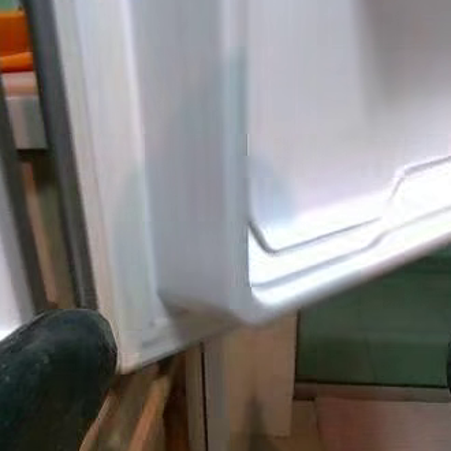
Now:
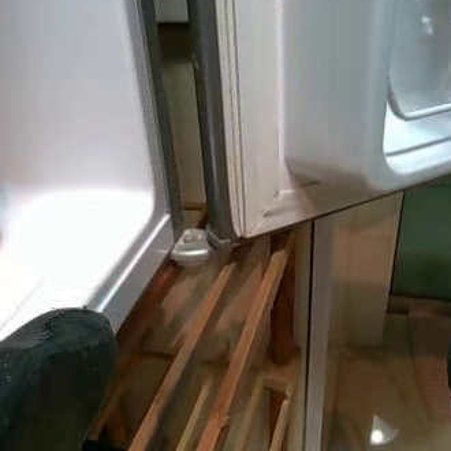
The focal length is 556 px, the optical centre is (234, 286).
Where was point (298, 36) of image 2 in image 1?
[160, 175]
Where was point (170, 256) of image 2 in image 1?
hidden
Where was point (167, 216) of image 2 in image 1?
hidden
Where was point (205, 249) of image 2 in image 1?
hidden
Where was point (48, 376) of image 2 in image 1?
on the gripper
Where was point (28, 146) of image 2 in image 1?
out of view
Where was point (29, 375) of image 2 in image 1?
on the gripper
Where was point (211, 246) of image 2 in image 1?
hidden
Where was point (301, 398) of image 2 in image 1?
out of view
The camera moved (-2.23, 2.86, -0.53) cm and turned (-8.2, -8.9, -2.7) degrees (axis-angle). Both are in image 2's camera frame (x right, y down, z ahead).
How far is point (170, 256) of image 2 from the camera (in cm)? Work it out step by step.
Same point in image 1: hidden, so can't triangulate
Depth by eye ~ 35.5 cm
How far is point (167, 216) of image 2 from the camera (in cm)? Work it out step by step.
Same point in image 1: hidden, so can't triangulate
Depth by eye ~ 33.8 cm
